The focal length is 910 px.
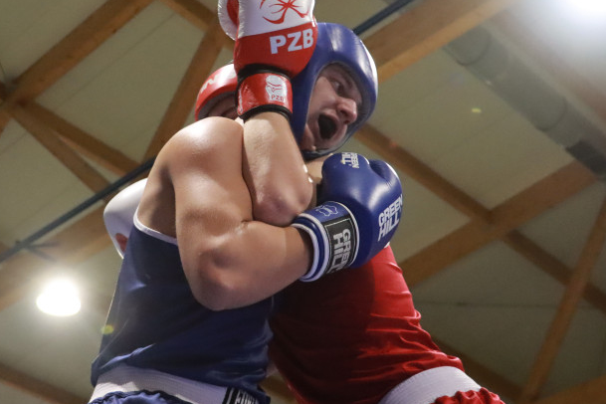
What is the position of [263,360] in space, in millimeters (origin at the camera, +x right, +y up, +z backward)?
(-69, -275, -1587)

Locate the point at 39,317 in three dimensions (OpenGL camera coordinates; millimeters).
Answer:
(-2201, -967, -7607)

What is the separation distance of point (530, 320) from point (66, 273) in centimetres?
413

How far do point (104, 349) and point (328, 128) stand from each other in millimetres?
629

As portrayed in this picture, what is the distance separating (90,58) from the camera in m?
5.82

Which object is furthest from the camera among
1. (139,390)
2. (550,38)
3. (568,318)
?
(568,318)

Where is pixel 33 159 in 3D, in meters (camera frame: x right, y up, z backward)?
(-1.89, 0.30, -6.37)

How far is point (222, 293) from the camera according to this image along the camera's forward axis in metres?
1.32

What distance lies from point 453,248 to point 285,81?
18.3 feet

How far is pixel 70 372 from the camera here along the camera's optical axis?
8.40 metres

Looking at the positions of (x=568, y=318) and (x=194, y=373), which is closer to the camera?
(x=194, y=373)

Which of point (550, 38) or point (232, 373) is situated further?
point (550, 38)

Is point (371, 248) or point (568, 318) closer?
point (371, 248)

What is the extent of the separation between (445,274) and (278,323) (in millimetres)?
5869

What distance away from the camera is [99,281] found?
7.41 meters

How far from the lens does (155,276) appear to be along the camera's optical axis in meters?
1.52

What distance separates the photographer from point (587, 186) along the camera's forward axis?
6.65 m

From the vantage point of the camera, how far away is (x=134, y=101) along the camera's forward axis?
19.9ft

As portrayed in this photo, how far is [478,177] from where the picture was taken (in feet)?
22.2

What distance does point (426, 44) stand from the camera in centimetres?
441

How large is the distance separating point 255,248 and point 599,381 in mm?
5863

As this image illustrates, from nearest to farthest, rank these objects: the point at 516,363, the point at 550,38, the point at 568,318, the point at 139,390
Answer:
the point at 139,390, the point at 550,38, the point at 568,318, the point at 516,363

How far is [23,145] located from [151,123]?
35.8 inches
